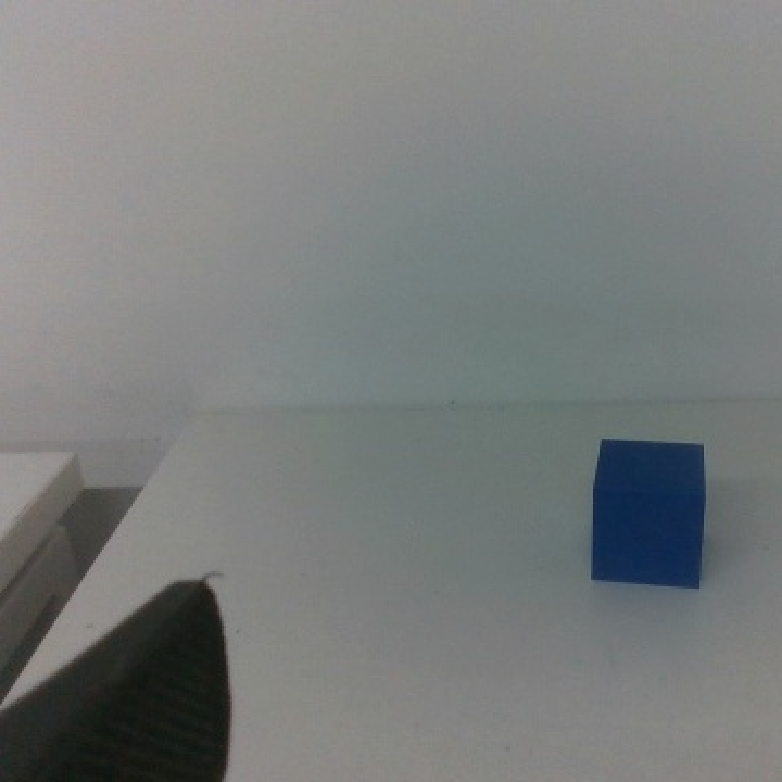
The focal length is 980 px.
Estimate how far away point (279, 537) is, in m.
0.51
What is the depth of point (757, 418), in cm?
61.5
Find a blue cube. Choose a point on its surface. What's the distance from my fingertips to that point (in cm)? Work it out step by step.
Where the fingertips would meet: at (534, 632), depth ≈ 11.9 cm
Blue cube: at (650, 474), depth ≈ 45.7 cm
Ahead = object depth − fingertip depth = 45.7 − 11.9 = 33.8 cm
Right of the fingertips ≈ 6.4 cm
Down from the fingertips ≈ 0.8 cm
Straight-line distance = √(ahead² + right² + down²) = √(33.8² + 6.4² + 0.8²) = 34.4 cm
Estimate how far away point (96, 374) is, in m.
0.64
